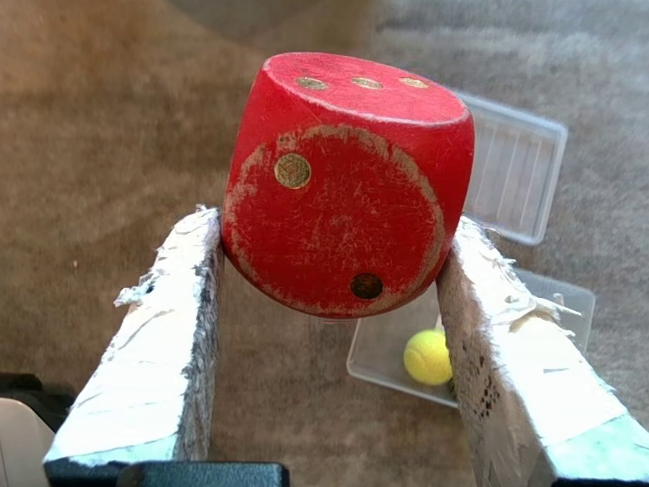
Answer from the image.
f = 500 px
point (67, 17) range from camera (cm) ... 72.9
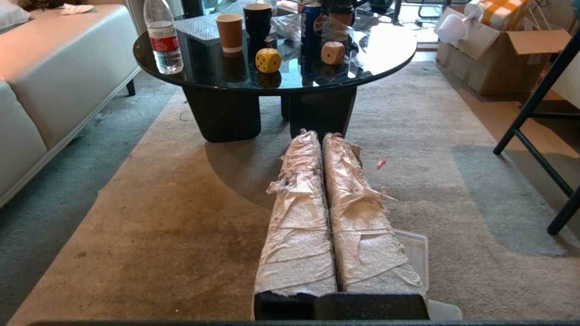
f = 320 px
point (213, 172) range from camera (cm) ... 117.6
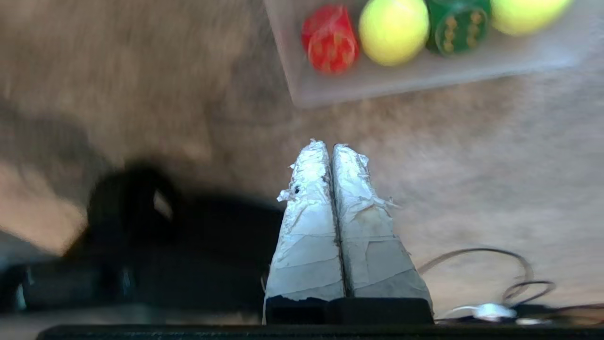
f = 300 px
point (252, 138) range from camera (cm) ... 44.0
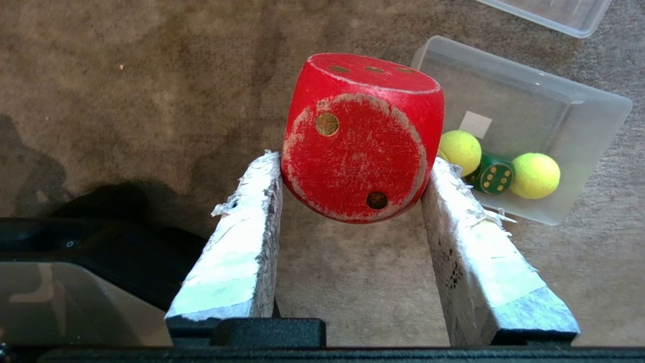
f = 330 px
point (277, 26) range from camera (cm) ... 43.1
